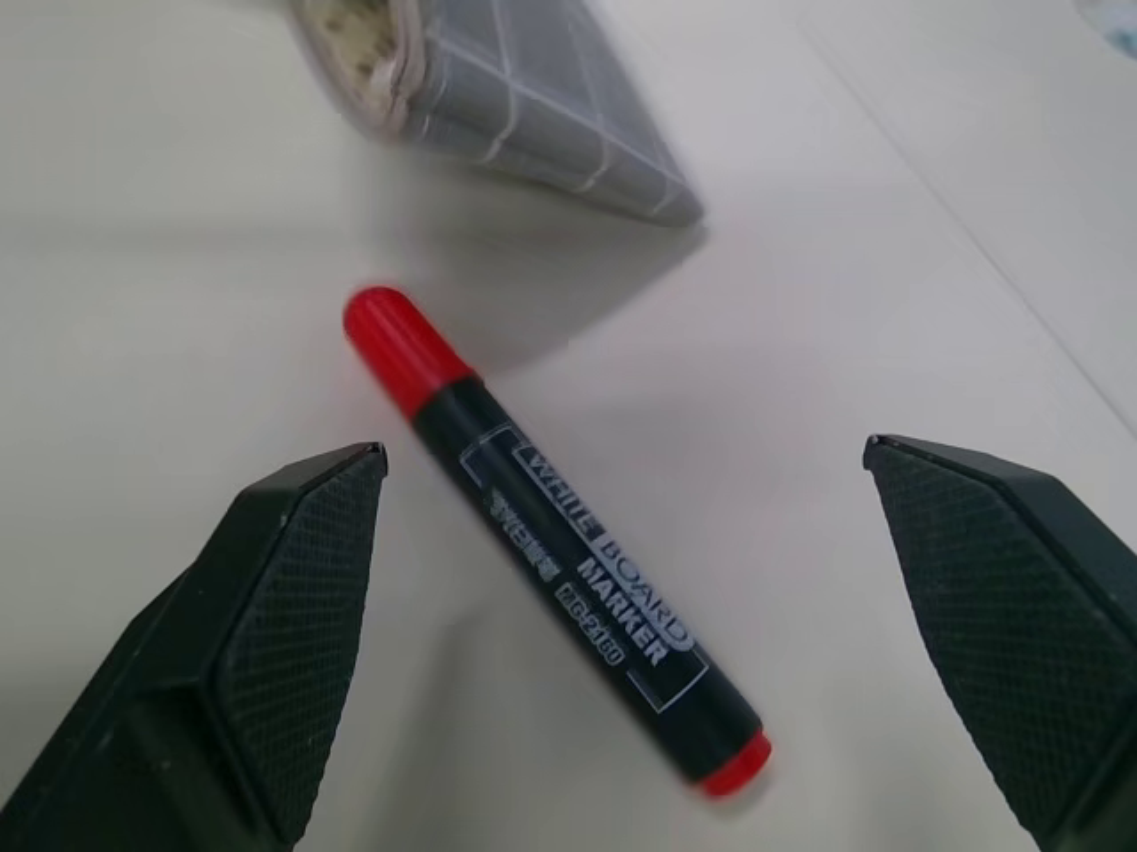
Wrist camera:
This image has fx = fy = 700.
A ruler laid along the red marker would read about 4.9 inches.
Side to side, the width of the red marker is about 0.7 inches.
